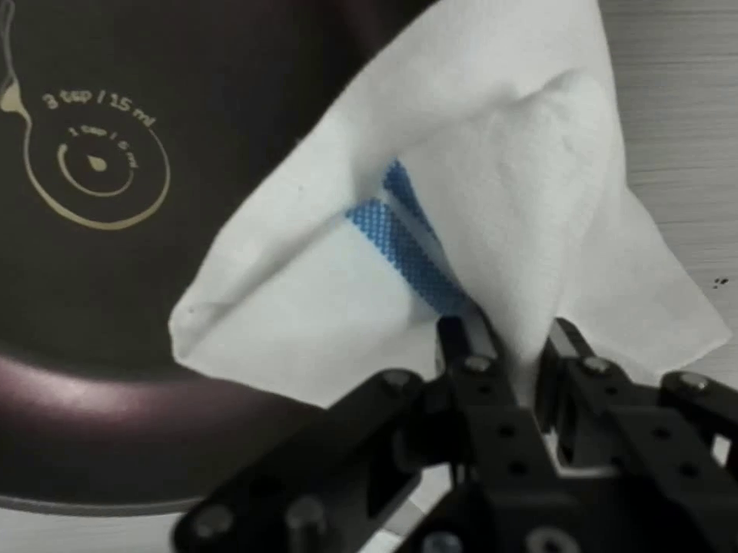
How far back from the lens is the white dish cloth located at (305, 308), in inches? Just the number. 6.7
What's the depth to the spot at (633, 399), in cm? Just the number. 11.4
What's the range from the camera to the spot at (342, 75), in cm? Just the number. 23.0
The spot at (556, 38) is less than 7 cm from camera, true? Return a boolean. false
